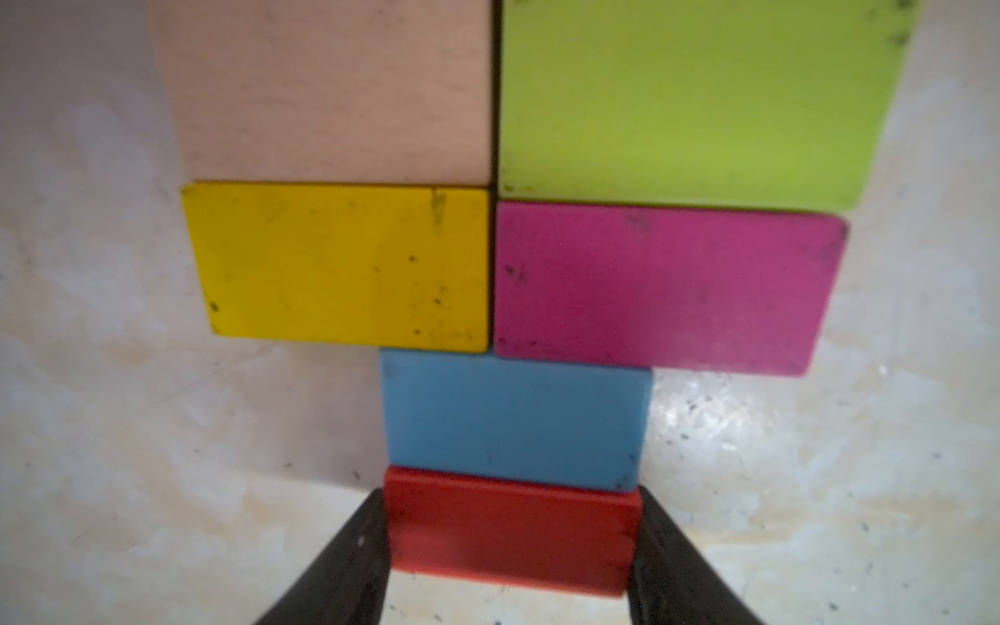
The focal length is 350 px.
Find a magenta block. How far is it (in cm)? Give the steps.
Position in the image: (626, 285)
Edge pixels: (495, 277), (829, 295)
Apparent size = sqrt((829 - 495)^2 + (295 - 277)^2) = 334 px
Actual size ≈ 6.0 cm
Distance = focal length * actual size / apparent size = 350 * 6.0 / 334 = 6.3 cm
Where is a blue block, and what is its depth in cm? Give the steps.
Position in the image: (487, 415)
Edge pixels: (383, 406), (644, 431)
Apparent size = sqrt((644 - 383)^2 + (431 - 406)^2) = 262 px
Actual size ≈ 5.7 cm
Distance = focal length * actual size / apparent size = 350 * 5.7 / 262 = 7.6 cm
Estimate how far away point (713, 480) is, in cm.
9.2
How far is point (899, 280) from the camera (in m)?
0.074
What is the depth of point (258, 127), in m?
0.063
